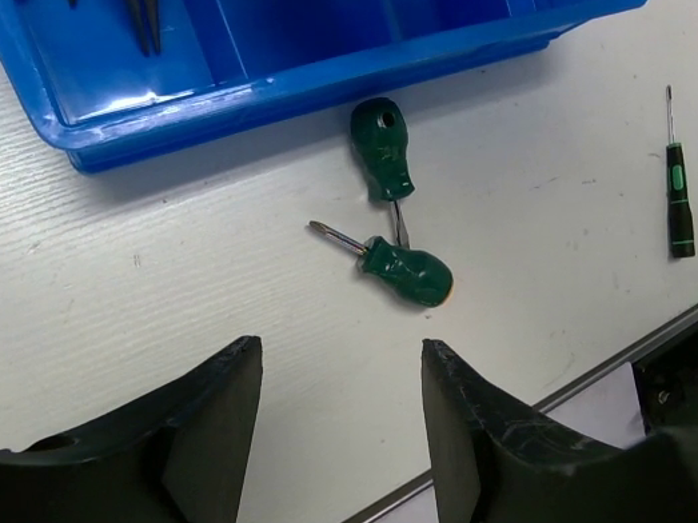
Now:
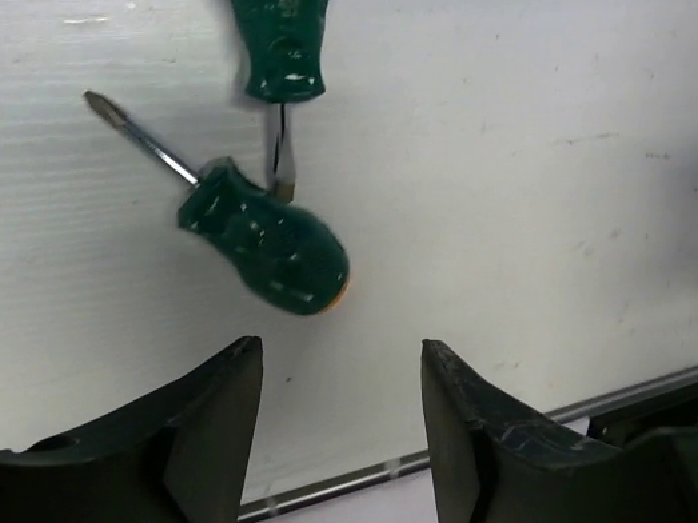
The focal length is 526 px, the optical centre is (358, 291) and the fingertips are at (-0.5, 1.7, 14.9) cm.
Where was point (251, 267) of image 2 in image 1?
[403, 284]
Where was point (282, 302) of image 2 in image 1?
[423, 300]
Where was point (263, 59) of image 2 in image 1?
[385, 181]
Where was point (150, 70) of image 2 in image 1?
[330, 205]
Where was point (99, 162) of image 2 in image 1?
[317, 254]
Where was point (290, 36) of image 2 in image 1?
[394, 168]
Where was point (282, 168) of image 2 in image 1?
[401, 234]
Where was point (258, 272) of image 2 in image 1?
[407, 286]
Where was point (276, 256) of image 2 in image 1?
[415, 274]
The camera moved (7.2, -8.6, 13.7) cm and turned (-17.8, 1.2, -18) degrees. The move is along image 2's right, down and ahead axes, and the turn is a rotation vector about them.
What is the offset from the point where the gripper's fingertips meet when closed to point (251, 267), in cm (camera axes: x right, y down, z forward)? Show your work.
Same point in image 1: (403, 284)
Lens distortion: small
Corrected for the turn = (403, 284) rotated by (17.8, -1.2, 18) degrees = (420, 131)
Parallax in x = 420 - 251 = 169 px
Pixels from centre = 420 - 358 = 62 px
Depth = (focal length * move right - pixels from centre * move ahead) / parallax = (526 * 7.2 - 62 * 13.7) / 169 = (3787.2 - 849.4) / 169 = 2937.8 / 169 = 17.4 cm
Right of the camera = (x - centre x) * depth / focal length = (251 - 358) * 17.4 / 526 = -3.5 cm
Down from the camera = (y - centre y) * depth / focal length = (267 - 291) * 17.4 / 526 = -0.8 cm
From the fingertips = (right, down, depth) - fingertips = (-3.5, -0.8, 17.4) - (-0.5, 1.7, 14.9) = (-3.0, -2.5, 2.5) cm
Between the fingers? no
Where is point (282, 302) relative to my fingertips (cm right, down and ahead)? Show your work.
Same point in image 1: (423, 300)
Lens distortion: small
Corrected for the turn = (423, 300) rotated by (17.8, -1.2, 18) degrees = (434, 154)
Parallax in x = 434 - 282 = 152 px
Pixels from centre = 434 - 358 = 76 px
Depth = (focal length * move right - pixels from centre * move ahead) / parallax = (526 * 7.2 - 76 * 13.7) / 152 = (3787.2 - 1041.2) / 152 = 2746 / 152 = 18.1 cm
Right of the camera = (x - centre x) * depth / focal length = (282 - 358) * 18.1 / 526 = -2.6 cm
Down from the camera = (y - centre y) * depth / focal length = (302 - 291) * 18.1 / 526 = 0.4 cm
From the fingertips = (right, down, depth) - fingertips = (-2.6, 0.4, 18.1) - (-0.5, 1.7, 14.9) = (-2.1, -1.3, 3.2) cm
Between the fingers? no
